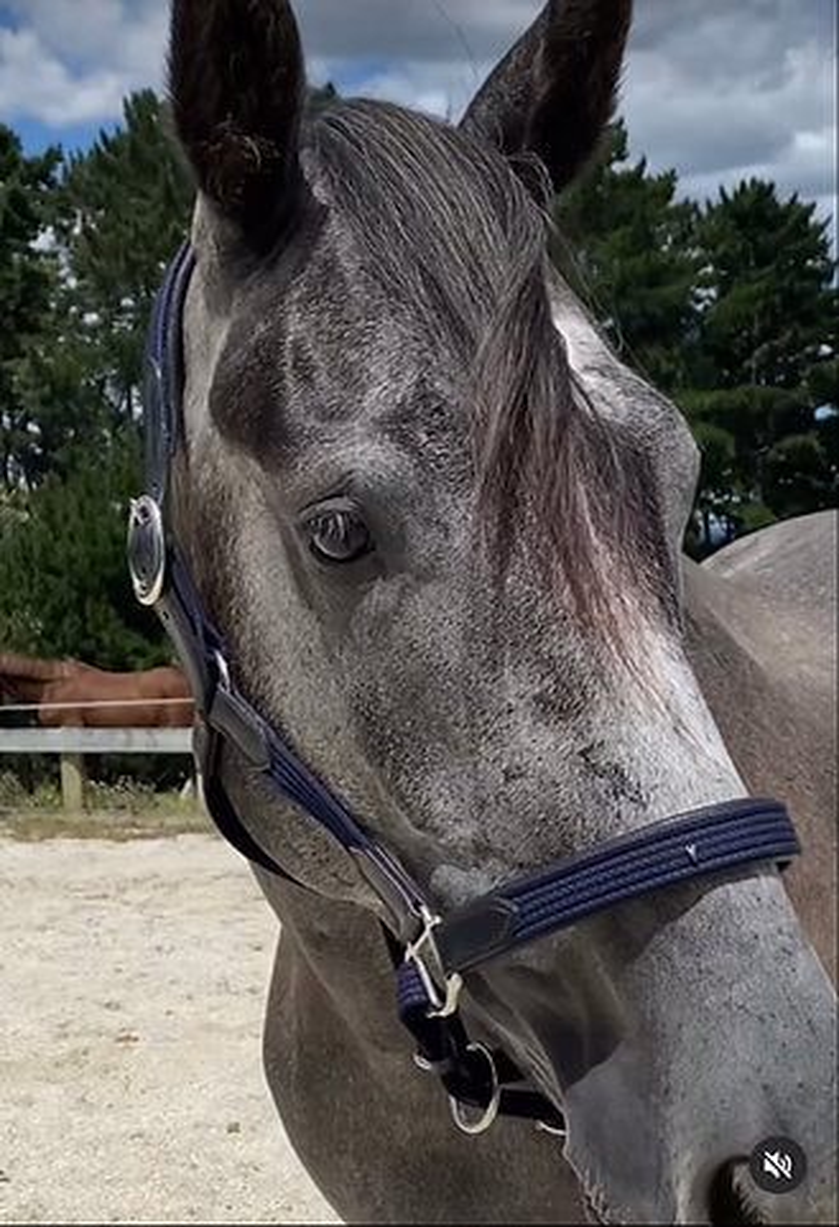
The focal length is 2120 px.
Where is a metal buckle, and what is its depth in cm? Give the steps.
Pixel: (424, 973)
Edge pixels: (422, 906), (447, 1016)
Apparent size = sqrt((447 - 422)^2 + (1016 - 906)^2) = 113 px
Physical size ≈ 5.6 cm
Distance = focal length * physical size / apparent size = 2120 * 5.6 / 113 = 105.1 cm
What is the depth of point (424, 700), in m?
1.014
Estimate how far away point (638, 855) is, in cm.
95.0
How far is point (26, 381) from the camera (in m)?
1.411
